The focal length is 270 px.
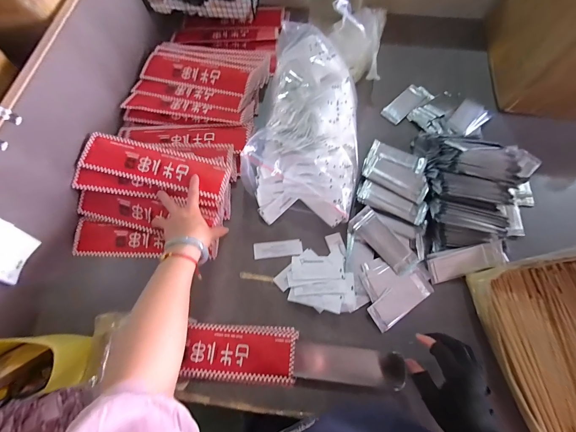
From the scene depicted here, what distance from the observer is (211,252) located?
1.679 ft

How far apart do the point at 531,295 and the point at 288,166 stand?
47.7cm

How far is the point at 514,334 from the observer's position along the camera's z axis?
17.07 inches

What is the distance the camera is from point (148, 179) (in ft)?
1.69

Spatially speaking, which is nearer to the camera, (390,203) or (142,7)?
(390,203)

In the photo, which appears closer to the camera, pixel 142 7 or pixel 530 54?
pixel 530 54

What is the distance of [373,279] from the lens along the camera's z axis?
488 mm

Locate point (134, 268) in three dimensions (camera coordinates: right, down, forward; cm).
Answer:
(-34.6, 11.9, 60.9)

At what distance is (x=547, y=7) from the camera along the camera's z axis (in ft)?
1.77

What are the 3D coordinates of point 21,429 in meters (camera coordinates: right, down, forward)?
(-0.760, 0.609, 0.770)

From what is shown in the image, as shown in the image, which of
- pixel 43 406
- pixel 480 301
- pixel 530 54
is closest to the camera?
pixel 480 301

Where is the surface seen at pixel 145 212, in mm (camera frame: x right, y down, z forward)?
(-275, -7, 520)

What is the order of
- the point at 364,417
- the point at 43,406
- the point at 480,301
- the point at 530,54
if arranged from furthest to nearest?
the point at 43,406, the point at 530,54, the point at 480,301, the point at 364,417

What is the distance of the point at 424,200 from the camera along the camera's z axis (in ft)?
1.71

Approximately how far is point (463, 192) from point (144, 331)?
1.765 ft

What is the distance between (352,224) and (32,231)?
550 millimetres

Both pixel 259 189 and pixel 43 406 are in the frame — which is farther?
pixel 43 406

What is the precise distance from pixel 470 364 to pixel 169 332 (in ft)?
1.32

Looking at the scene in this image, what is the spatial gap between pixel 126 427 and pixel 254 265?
29.7 cm

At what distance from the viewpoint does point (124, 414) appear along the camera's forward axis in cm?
24.6

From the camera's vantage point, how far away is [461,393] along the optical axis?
0.35 meters

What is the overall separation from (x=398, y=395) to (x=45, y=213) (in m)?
0.66

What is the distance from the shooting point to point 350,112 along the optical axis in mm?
513
